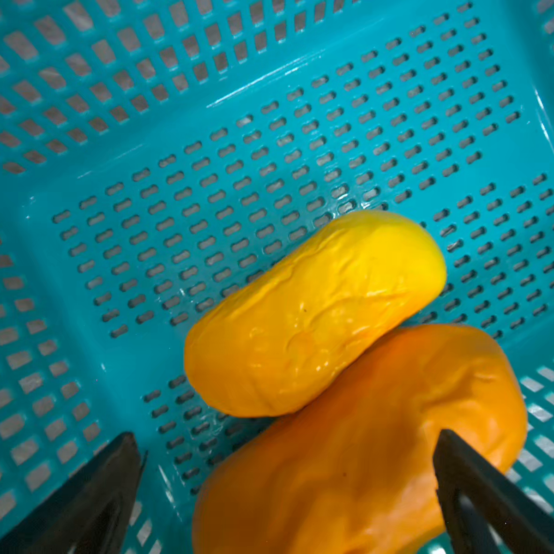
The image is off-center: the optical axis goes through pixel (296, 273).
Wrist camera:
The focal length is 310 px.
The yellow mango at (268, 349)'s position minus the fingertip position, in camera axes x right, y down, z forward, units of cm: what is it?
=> (-0.8, -2.3, 2.3)
